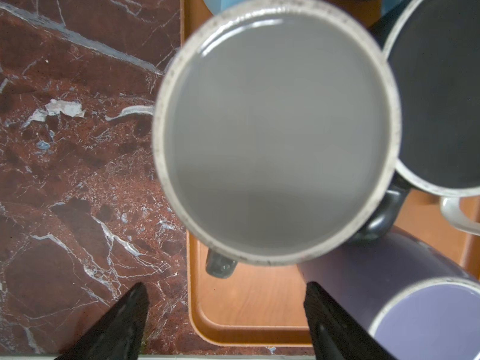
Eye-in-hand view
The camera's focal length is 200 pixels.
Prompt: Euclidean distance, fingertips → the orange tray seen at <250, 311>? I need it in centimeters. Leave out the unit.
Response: 13.3

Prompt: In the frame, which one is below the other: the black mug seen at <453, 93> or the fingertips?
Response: the fingertips

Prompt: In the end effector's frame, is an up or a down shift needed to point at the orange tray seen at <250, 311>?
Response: down

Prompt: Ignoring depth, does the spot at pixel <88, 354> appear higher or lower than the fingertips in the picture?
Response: lower

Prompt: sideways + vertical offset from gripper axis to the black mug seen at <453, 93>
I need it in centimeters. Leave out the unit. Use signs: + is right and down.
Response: [8.8, -8.0]

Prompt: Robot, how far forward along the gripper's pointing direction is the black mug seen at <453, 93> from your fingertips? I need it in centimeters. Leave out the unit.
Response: 2.0

